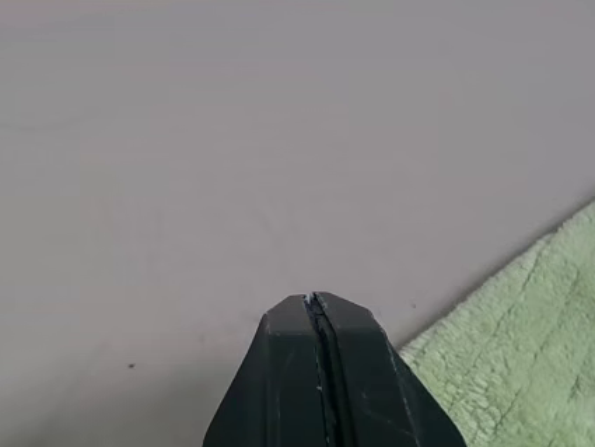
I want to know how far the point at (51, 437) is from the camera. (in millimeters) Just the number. 134
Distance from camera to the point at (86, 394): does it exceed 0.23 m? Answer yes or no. No
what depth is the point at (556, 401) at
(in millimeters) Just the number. 147
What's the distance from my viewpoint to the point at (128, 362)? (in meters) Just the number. 0.15
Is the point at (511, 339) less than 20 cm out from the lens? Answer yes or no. Yes
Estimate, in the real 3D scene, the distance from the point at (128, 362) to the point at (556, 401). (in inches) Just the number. 5
